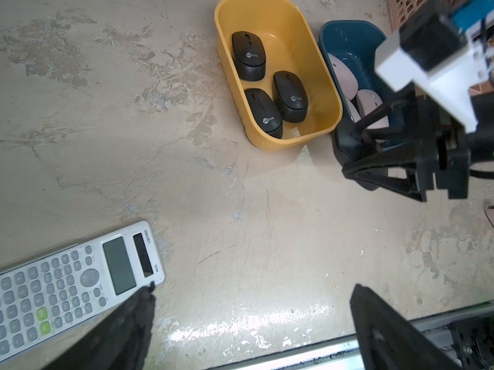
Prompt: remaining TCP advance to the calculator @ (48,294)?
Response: Around 8.4 cm

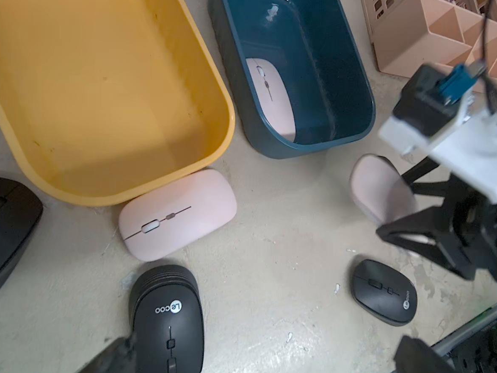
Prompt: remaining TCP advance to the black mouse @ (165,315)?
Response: Around 10.1 cm

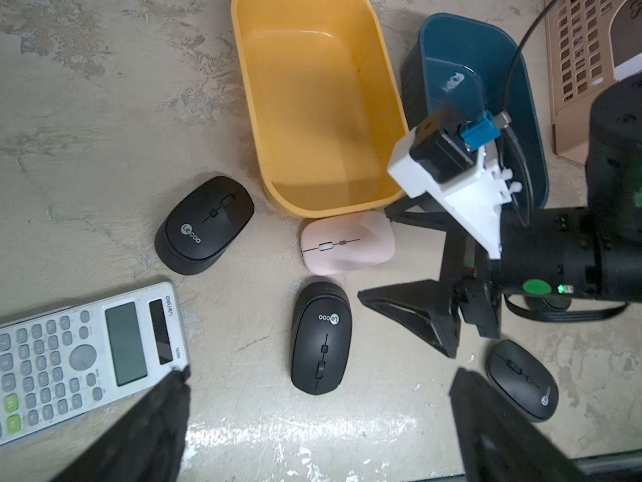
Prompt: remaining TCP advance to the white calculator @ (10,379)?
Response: Around 9.0 cm

